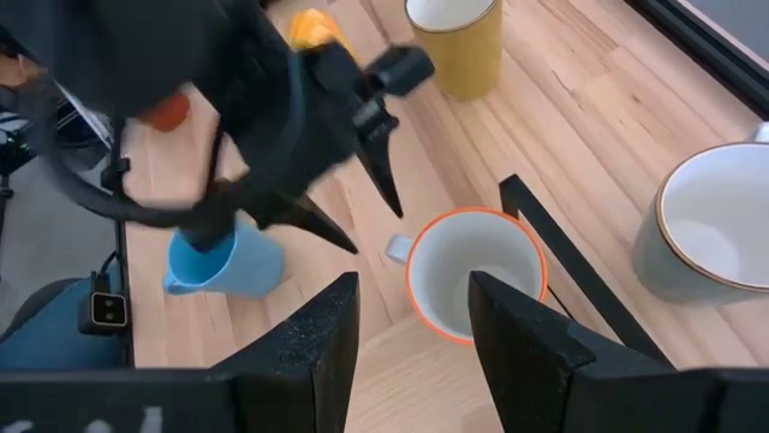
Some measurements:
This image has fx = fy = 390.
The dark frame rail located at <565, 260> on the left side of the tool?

No

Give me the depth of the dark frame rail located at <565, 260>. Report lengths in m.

0.198

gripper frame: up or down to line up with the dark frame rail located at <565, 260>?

down

